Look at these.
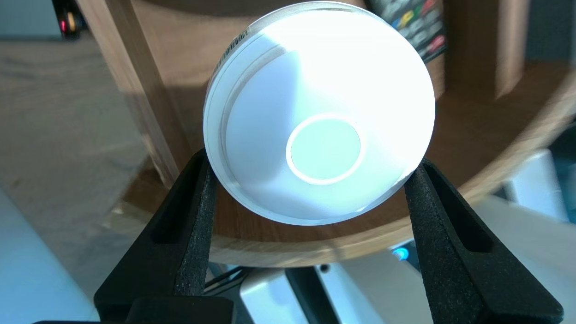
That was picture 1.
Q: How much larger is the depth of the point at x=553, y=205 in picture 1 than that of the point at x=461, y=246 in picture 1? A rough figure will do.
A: 10 inches.
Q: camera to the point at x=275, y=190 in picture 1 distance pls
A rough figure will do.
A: 4 inches.
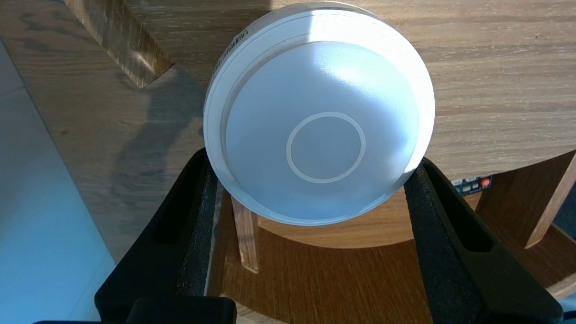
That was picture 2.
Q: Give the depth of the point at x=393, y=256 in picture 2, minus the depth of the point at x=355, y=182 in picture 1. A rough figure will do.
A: 9 inches.
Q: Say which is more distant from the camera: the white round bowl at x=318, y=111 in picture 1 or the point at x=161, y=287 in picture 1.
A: The white round bowl at x=318, y=111 in picture 1.
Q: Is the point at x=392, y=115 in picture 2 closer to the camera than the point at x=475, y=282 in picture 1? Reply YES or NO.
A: NO.
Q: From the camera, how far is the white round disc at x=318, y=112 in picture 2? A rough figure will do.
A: 4 inches.
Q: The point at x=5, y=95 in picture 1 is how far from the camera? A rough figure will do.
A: 23 inches.
